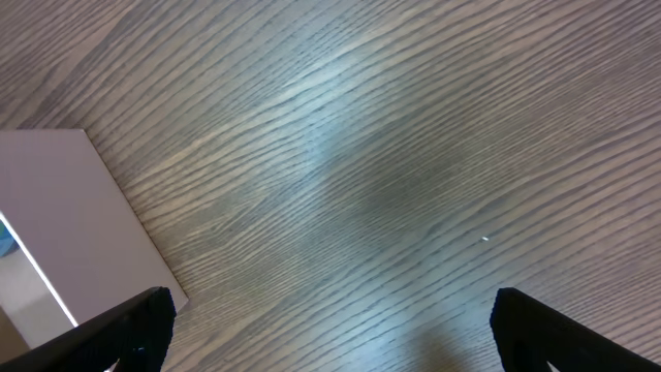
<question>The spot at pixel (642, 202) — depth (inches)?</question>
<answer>Approximately 11in</answer>
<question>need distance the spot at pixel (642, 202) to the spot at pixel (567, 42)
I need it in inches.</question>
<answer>Approximately 6in</answer>
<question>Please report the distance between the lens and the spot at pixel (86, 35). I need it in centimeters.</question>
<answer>Approximately 28cm</answer>
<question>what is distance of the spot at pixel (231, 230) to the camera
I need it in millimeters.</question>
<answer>Approximately 304mm</answer>
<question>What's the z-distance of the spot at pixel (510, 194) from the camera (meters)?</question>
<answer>Approximately 0.28m</answer>
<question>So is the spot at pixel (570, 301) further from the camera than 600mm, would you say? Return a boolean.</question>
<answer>False</answer>
